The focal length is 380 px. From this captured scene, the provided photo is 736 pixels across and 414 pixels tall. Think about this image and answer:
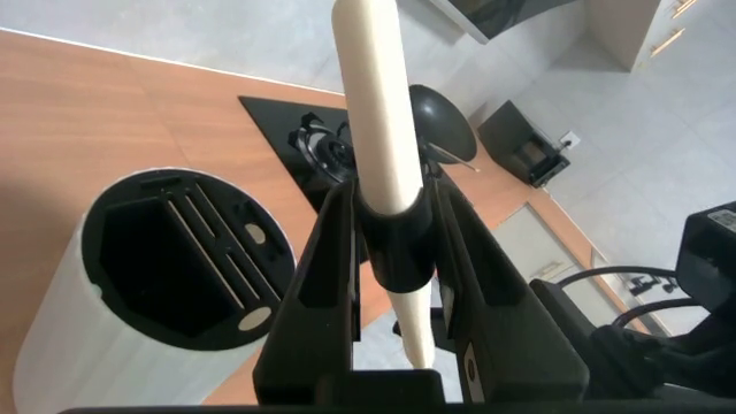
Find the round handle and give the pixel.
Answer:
(380, 127)

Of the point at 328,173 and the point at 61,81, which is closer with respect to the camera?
the point at 61,81

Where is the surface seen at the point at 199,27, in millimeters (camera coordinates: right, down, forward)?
(-317, -347, 693)

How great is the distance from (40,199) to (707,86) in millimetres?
2156

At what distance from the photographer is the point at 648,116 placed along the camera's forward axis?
1641 mm

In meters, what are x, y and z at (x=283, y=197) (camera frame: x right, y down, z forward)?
(-0.153, -0.025, 0.675)

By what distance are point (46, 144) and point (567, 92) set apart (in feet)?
6.555

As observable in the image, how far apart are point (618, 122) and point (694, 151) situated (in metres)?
0.316

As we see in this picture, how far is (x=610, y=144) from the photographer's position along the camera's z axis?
1740 mm

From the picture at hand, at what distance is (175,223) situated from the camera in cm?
24.9

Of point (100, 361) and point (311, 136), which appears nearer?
point (100, 361)

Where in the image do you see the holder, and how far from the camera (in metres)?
(52, 322), 0.231 metres

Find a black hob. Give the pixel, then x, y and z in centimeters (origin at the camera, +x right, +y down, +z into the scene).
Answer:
(282, 121), at (-19.1, -20.0, 83.0)

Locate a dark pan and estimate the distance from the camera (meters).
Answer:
[443, 115], 1.225 meters

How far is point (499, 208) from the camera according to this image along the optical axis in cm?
136.1

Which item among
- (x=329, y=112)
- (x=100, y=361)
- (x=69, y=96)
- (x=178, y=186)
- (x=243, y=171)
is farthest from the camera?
(x=329, y=112)

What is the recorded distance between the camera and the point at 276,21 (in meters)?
0.791

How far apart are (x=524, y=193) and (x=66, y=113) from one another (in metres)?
1.679

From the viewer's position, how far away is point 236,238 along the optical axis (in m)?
0.272

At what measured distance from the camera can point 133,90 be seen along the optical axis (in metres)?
0.579

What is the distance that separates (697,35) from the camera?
1.487 metres
